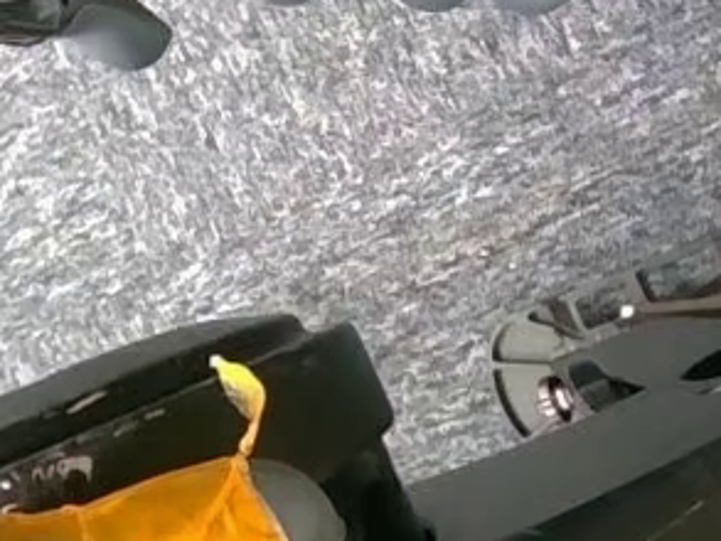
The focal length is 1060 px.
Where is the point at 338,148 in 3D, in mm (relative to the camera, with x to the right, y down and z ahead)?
(-15, -73, 639)

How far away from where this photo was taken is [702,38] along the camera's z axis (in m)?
0.547

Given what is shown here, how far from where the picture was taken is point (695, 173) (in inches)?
21.88

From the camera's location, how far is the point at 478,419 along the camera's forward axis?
0.617m

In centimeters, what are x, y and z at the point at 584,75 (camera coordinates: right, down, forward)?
(11.7, -10.4, 57.4)

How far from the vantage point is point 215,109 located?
67.1 centimetres

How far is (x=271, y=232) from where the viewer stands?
663 millimetres

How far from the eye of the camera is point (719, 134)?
21.60 inches

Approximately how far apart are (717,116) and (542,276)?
122mm

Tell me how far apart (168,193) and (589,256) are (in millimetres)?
276

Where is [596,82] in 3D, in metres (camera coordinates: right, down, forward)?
(0.123, -0.100, 0.572)

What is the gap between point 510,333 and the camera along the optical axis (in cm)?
59.6

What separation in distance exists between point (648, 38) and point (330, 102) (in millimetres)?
185

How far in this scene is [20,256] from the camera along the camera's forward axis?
2.468 ft

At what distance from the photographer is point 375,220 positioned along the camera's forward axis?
2.077ft

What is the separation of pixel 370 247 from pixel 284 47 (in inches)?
5.26
